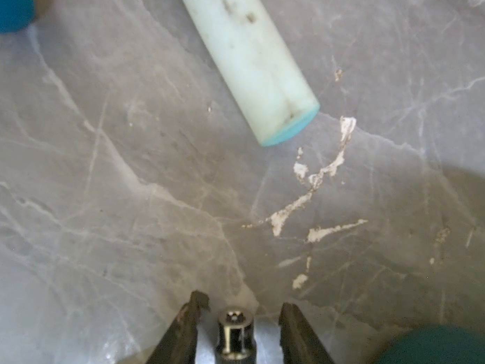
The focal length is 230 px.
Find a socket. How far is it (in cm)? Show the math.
Position in the image: (236, 340)
Edges: (214, 354), (256, 354)
Span in pixels = 256 - 214 = 42 px
True span: about 1.6 cm
Distance from the camera = focal length * true span / span in pixels = 230 * 1.6 / 42 = 8.8 cm
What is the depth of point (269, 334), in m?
0.102
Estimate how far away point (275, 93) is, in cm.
7.7
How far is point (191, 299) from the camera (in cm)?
9.5
